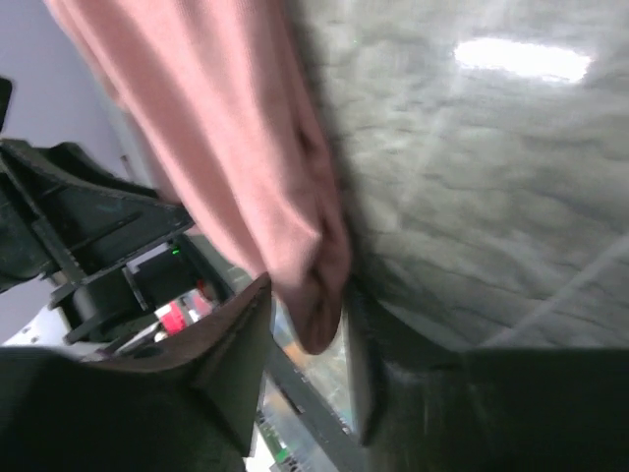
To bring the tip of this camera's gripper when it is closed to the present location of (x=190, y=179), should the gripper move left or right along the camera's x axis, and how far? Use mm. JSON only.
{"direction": "left", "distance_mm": 54}

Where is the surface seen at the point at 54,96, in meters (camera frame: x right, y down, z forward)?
(-0.403, -0.206, 0.573)

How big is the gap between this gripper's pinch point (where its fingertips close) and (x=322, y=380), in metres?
0.143

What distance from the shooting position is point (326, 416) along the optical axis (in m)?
0.303

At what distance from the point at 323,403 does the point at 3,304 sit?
2.027 ft

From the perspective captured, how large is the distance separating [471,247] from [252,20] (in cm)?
7.9

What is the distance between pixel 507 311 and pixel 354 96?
64 mm

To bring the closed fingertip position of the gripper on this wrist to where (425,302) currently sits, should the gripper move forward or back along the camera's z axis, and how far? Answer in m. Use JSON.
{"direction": "back", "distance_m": 0.033}

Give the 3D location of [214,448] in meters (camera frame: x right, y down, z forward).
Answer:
(-0.021, 0.042, 0.074)

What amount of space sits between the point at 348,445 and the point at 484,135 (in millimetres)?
282

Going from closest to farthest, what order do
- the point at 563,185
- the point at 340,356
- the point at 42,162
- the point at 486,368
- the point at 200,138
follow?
the point at 486,368, the point at 563,185, the point at 200,138, the point at 340,356, the point at 42,162

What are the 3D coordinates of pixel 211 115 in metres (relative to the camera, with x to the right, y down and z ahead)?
(-0.038, -0.041, 0.133)

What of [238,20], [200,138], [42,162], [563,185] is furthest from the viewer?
[42,162]

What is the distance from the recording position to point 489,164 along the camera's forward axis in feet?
0.246

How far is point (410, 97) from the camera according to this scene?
0.084m

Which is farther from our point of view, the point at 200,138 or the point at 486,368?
the point at 200,138

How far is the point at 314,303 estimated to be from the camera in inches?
5.65

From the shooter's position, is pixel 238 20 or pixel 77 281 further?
pixel 77 281

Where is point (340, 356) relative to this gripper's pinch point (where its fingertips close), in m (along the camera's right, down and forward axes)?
(0.015, 0.048, 0.060)

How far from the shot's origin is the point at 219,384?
0.072 metres

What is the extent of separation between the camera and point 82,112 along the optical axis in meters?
0.605

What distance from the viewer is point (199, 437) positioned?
0.066m

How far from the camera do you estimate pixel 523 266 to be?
0.080 meters

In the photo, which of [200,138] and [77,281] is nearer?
[200,138]

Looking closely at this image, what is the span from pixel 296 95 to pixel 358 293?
6.1cm

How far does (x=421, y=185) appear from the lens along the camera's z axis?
9.4cm

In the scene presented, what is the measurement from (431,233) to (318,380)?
0.689ft
